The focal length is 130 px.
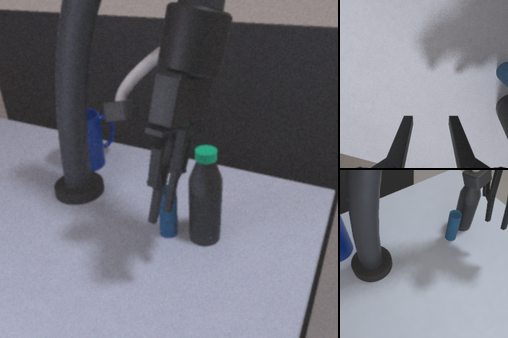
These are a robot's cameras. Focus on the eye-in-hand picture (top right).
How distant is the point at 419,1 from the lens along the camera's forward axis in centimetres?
19.7

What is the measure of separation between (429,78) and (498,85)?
104 millimetres

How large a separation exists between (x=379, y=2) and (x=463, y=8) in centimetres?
13.2

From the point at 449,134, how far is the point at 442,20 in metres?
0.184

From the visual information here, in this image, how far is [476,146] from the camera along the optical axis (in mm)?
220

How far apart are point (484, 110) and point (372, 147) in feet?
0.805

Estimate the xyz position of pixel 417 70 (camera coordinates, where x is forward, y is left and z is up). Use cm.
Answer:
(22.2, 1.0, 2.3)

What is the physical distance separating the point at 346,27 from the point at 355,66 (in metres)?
0.068

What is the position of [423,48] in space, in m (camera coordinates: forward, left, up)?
(0.211, 0.000, 0.056)

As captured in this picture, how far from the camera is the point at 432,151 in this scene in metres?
0.251

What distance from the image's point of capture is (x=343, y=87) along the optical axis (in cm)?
28.2

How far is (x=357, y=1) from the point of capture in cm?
22.8

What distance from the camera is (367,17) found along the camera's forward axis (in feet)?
0.752

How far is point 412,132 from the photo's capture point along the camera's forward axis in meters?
0.254

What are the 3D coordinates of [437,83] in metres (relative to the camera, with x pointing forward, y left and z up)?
(0.217, -0.022, 0.000)

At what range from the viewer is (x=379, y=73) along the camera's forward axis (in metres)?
0.247

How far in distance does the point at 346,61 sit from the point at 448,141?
24.1 centimetres

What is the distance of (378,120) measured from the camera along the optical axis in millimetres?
274
